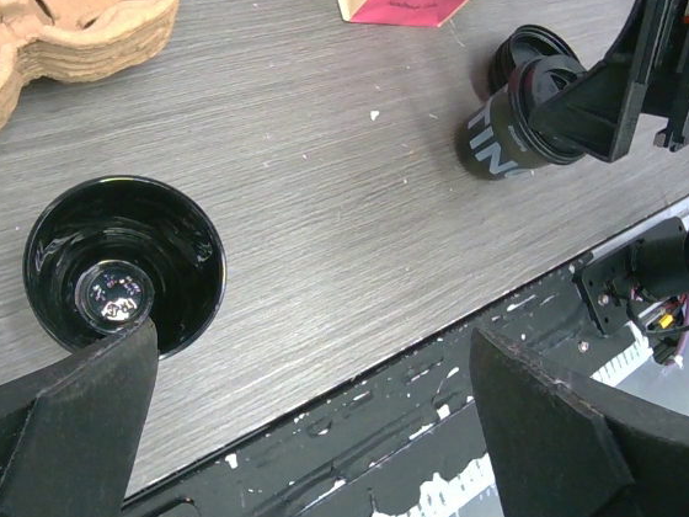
### Checking: how far is the spot at x=534, y=291 from my camera right now, in cm? Roughly is fine. Just the number.
51

### Depth reading at the spot at x=522, y=504, in cm? Roughly is fine. Just the number.
11

### How far does the spot at x=69, y=134 lie from the point of view of this shot, in cm? Roughly is fine. Just the number.
34

### The spot at x=246, y=214 or the spot at x=457, y=255: which one is nearer the camera?
spot at x=246, y=214

### Distance of the spot at x=252, y=43 from camera < 56 centimeters? Reply YES or NO.
YES.

### Give me the depth of the spot at x=507, y=239. In cm, please. Roughly is fine. Just the number.
51

